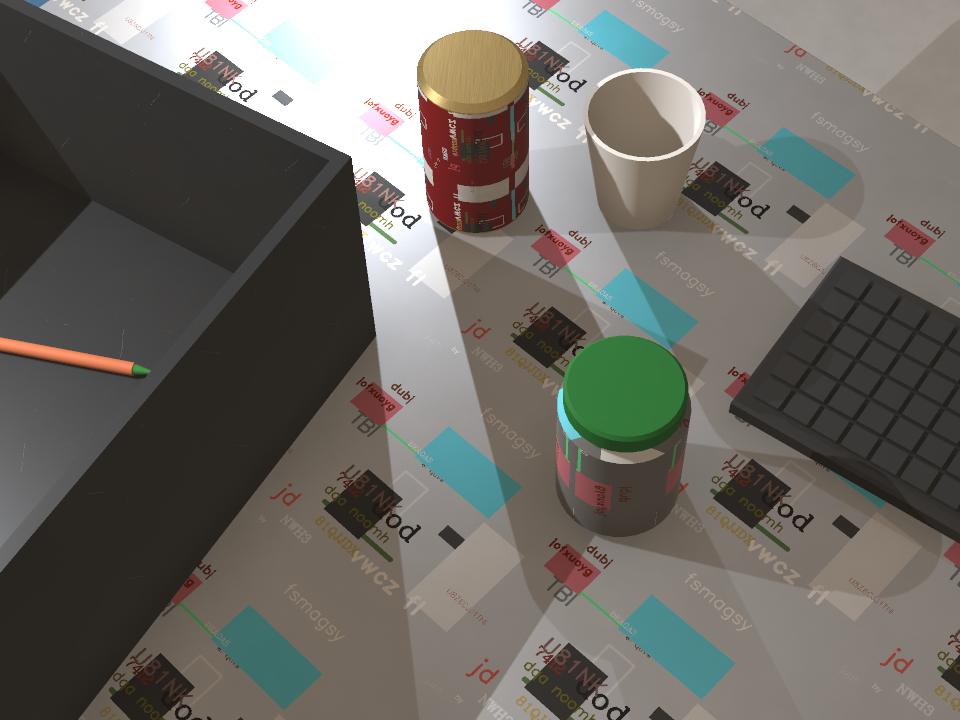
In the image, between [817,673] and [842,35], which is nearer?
[817,673]

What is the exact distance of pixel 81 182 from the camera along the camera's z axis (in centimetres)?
107.1

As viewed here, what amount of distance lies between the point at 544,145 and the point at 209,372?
34.5 cm

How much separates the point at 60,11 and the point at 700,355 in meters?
0.522

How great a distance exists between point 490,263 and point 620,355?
0.192 metres

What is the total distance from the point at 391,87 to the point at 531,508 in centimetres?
33.5

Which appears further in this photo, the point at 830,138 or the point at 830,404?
the point at 830,138

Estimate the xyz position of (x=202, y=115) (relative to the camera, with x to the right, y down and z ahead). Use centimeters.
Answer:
(-15.2, -13.4, 91.8)

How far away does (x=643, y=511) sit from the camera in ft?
3.009

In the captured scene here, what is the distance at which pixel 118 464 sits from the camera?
806 millimetres

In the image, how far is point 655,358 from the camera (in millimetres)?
880

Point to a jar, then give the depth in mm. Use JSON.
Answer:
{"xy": [621, 435], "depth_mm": 855}

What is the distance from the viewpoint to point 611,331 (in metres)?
1.021

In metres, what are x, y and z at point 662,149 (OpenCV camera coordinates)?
(0.116, -0.134, 1.068)

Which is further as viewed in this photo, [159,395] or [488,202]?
[488,202]

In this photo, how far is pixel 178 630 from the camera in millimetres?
921

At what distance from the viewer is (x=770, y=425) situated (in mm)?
968

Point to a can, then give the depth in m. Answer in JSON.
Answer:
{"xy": [475, 130], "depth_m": 0.976}

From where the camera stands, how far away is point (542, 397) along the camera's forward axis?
0.997 meters
